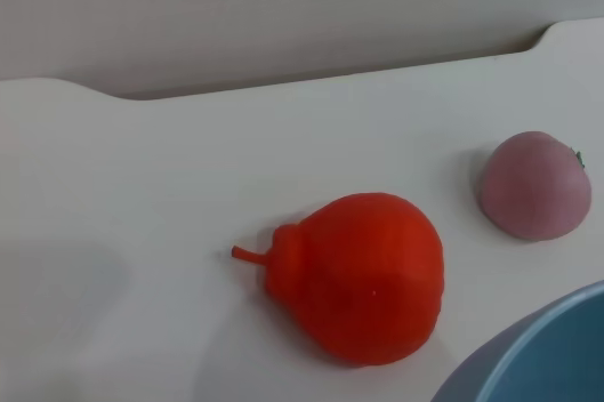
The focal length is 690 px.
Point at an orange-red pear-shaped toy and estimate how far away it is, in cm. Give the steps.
Location: (359, 275)
Edges: (318, 209), (390, 362)
Apparent size = √((390 - 318)² + (362 - 209)²) = 169 px
True size ≈ 8.1 cm
Depth = focal length × true size / apparent size = 690 × 8.1 / 169 = 33.1 cm
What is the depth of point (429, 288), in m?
0.323
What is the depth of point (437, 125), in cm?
45.4
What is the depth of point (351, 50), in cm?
46.5
